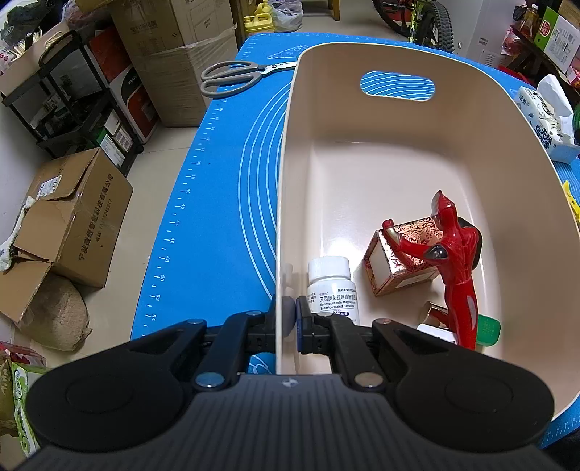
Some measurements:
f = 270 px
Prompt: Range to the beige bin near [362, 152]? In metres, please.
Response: Looks like 0.283 m.

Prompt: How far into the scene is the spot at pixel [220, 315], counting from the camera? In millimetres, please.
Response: Maybe 221 mm.

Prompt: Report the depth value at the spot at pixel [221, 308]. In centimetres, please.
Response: Maybe 22.3 cm.

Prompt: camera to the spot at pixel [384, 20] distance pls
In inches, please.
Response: About 55.6 in.

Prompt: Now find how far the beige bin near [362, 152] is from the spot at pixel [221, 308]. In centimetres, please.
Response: Looks like 21.7 cm.

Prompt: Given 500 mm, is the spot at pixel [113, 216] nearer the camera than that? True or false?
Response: False

